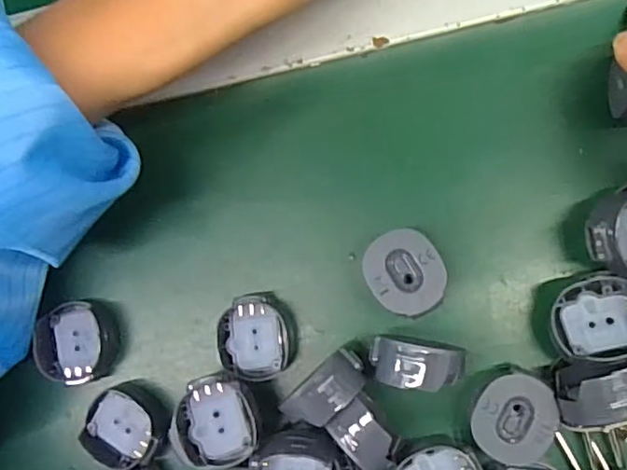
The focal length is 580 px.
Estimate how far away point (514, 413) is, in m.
0.180
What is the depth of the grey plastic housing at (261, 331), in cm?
20.1
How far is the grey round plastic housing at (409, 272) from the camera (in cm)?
19.6
